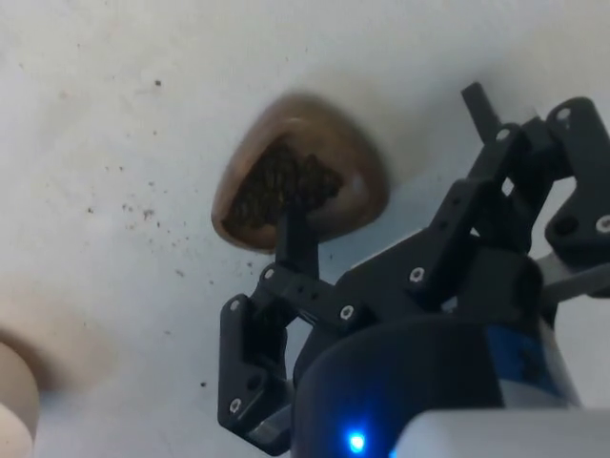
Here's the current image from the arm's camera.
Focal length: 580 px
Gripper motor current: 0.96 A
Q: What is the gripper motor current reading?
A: The gripper motor current is 0.96 A.
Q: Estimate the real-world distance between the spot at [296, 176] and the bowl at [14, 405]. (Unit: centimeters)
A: 24.1
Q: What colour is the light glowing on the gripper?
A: The light on the gripper is blue.
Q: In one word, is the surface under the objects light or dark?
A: Light
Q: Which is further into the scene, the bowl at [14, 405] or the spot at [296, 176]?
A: bowl
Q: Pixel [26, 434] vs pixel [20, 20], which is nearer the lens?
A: pixel [20, 20]
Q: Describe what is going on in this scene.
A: A robotic gripper with jointed fingers is reaching towards a rounded, triangular dish that holds dark, crumbly bits. Some small specks are scattered nearby, and part of another pale, rounded object shows at the left edge.
